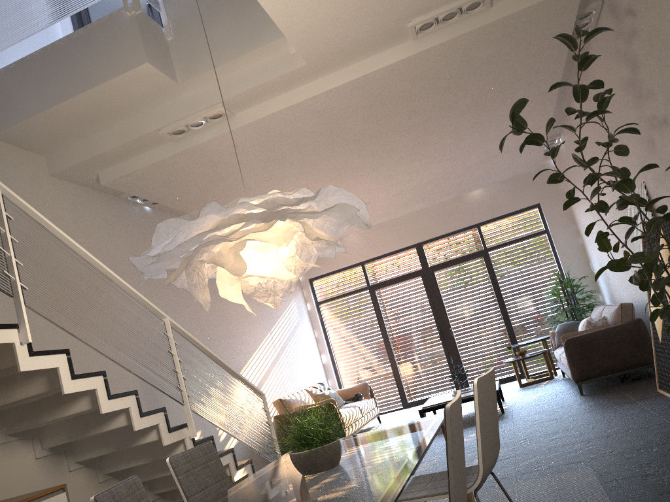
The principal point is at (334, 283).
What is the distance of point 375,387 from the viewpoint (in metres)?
11.1

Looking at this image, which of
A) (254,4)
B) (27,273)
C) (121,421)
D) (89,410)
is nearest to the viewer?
(27,273)

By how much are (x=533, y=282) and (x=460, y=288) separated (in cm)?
129

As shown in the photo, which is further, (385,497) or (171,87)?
(171,87)

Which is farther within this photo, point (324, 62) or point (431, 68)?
point (431, 68)

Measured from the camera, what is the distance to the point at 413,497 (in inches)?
105

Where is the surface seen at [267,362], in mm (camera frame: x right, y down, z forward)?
(-1017, 1209, 8789)

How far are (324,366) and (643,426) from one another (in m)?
7.13

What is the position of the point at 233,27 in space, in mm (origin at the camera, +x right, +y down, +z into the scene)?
(-833, -2095, 4741)

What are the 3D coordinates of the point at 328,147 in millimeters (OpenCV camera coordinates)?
(-75, -1476, 6306)

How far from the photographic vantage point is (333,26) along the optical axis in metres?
4.31

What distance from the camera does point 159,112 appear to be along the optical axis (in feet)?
16.7

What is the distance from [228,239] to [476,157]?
6.57m

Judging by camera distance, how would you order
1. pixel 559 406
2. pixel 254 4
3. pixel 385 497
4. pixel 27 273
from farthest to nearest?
pixel 559 406, pixel 254 4, pixel 27 273, pixel 385 497

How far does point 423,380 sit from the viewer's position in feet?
35.6

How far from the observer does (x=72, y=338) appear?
16.5 feet

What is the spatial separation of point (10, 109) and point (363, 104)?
304cm

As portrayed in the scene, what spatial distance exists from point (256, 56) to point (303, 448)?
3.46 meters

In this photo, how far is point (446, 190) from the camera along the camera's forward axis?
31.8 feet

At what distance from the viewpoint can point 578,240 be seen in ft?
33.0

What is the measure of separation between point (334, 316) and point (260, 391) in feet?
18.1

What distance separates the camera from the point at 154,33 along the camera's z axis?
4708mm

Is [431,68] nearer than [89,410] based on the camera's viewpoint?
No
